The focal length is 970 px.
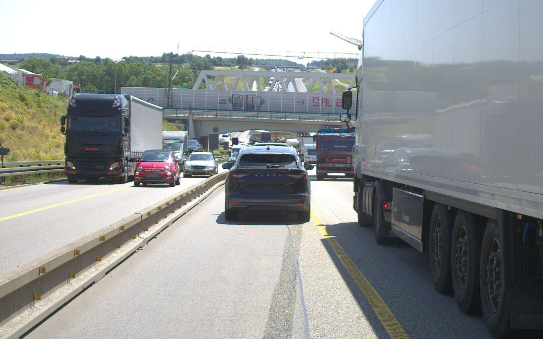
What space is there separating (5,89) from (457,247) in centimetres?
6739

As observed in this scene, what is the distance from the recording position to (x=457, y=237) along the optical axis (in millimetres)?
9891

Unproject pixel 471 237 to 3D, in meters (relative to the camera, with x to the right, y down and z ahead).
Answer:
(1.94, 0.68, 9.31)

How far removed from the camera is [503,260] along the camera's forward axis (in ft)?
24.9

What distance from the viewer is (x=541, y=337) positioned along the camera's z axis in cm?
661

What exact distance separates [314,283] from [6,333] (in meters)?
4.64

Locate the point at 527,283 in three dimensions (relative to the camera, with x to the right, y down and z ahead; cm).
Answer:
(189, 85, 711)

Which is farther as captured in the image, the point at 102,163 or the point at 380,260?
the point at 102,163

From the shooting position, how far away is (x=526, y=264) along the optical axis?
274 inches

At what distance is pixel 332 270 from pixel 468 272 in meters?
3.48

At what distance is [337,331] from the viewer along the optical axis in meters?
8.23

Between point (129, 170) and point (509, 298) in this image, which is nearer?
point (509, 298)

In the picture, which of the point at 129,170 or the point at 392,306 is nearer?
the point at 392,306

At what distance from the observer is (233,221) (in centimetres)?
2033

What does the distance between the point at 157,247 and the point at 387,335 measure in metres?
7.41

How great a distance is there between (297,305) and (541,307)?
3359 mm

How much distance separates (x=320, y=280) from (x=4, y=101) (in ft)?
206

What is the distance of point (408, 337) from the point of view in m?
7.98

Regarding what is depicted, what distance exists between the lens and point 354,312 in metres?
9.24

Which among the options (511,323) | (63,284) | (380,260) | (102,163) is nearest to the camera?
(511,323)

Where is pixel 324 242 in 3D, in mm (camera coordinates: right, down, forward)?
(915, 1270, 16212)

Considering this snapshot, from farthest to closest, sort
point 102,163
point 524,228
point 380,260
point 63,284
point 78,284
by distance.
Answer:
point 102,163 > point 380,260 > point 78,284 > point 63,284 > point 524,228

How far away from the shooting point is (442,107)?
397 inches
